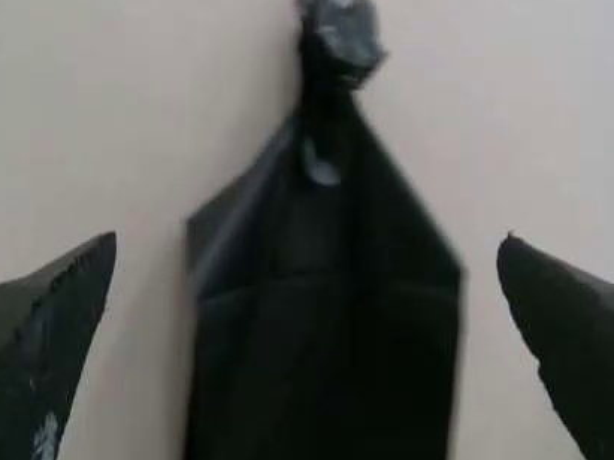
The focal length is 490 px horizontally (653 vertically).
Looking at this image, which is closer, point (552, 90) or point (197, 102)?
point (197, 102)

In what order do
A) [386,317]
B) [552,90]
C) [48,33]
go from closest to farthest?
[48,33] < [386,317] < [552,90]

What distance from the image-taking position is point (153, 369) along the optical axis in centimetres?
36.4

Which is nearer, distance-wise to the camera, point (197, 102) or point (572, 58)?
point (197, 102)

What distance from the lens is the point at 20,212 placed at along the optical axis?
30.5 centimetres

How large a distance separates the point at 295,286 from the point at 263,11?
0.170 metres

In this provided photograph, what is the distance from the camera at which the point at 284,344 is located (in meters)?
0.390

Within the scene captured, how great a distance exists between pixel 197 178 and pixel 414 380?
258 mm

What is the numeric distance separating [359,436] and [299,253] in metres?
0.151

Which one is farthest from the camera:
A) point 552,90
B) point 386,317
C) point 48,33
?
point 552,90

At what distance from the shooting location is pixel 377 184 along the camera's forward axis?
1.478 ft

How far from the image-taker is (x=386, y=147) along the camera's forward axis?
48.0 centimetres

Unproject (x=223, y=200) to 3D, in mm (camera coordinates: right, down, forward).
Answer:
(-65, -17, 373)

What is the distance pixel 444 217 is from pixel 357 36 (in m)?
0.192

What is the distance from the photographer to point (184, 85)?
0.365 m

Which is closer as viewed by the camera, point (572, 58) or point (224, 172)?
point (224, 172)

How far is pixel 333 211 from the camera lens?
0.432 metres

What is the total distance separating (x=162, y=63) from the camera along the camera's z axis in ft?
1.162

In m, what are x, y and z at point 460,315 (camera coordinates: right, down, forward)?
(0.153, 0.065, 0.498)

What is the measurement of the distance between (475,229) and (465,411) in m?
0.157

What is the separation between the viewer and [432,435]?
499 mm

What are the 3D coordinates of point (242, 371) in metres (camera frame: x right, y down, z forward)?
(-0.048, 0.080, 0.362)

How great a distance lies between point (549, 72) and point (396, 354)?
13.68 inches
